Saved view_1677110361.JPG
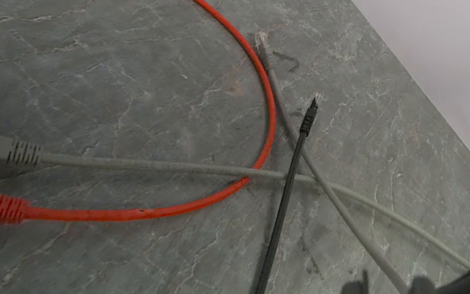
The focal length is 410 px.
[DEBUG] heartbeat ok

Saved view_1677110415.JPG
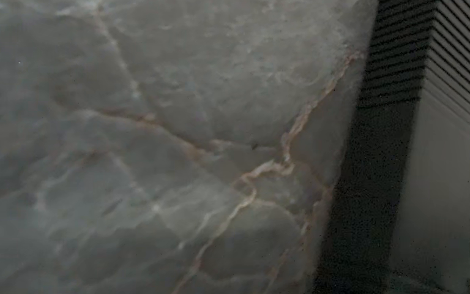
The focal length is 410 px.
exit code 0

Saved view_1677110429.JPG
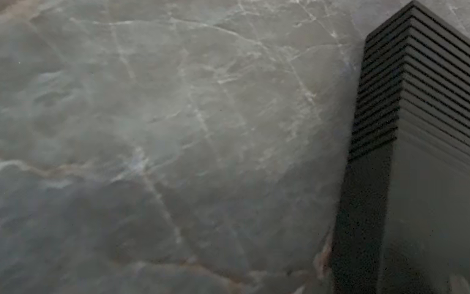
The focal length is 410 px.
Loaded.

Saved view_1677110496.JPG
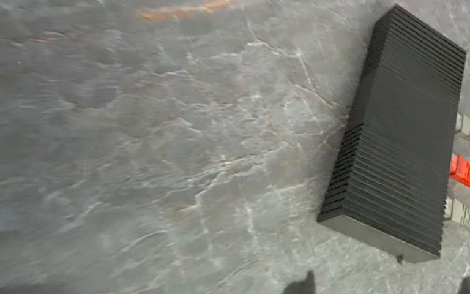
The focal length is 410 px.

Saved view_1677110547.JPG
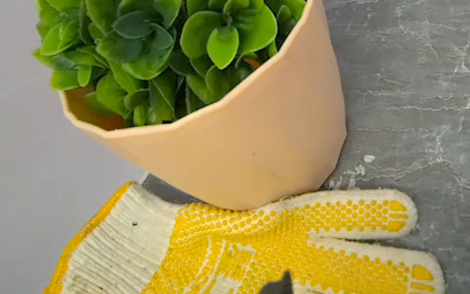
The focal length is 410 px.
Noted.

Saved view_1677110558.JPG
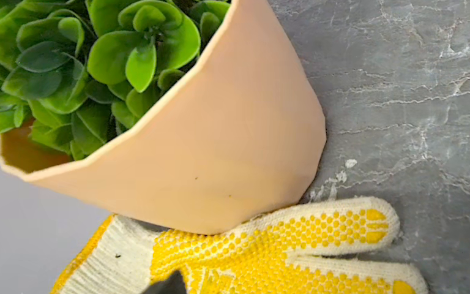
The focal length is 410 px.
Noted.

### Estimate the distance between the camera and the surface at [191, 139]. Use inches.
Roughly 7.6 in.

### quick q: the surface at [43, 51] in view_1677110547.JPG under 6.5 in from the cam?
No.

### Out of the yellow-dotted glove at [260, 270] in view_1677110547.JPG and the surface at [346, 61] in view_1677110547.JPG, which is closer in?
The yellow-dotted glove at [260, 270] in view_1677110547.JPG.

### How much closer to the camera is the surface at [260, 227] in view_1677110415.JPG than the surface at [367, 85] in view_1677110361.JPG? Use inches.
15.9 in.

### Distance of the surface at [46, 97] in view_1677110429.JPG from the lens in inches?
Roughly 4.2 in.

